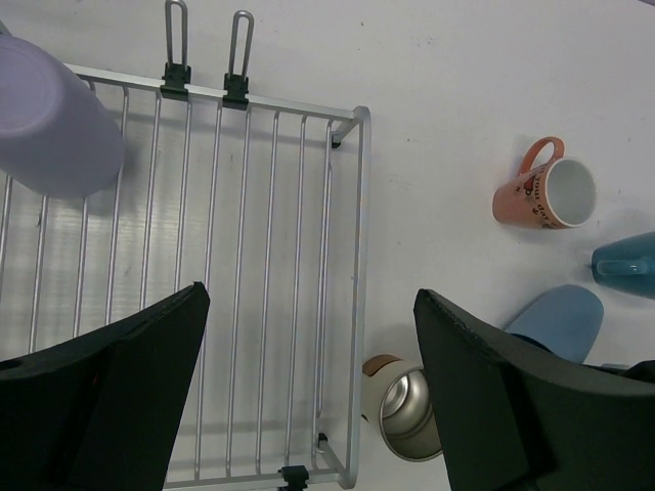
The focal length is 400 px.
Which of the lavender cup at pixel (51,117) and the salmon-pink mug at pixel (542,194) sits nearer to my fingertips?
=> closer: the lavender cup
